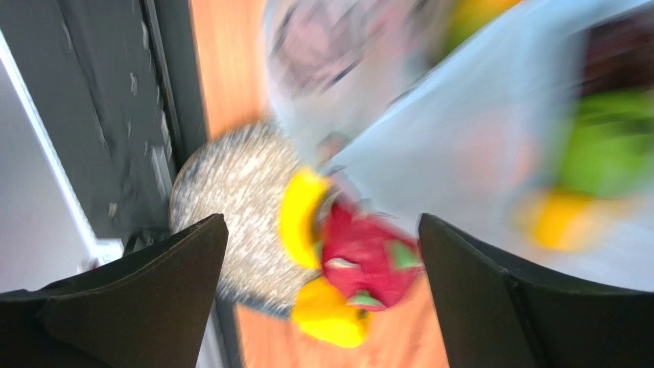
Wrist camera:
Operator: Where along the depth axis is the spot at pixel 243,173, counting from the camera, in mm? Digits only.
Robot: 318
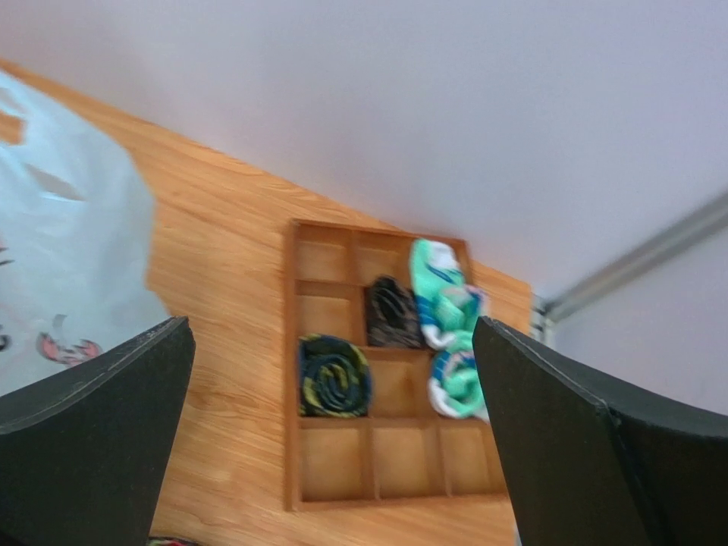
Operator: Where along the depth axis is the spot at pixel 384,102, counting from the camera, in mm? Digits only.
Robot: 567
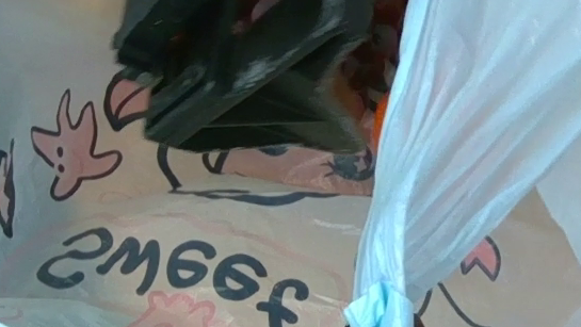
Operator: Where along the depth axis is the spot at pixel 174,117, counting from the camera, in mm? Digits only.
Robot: 216
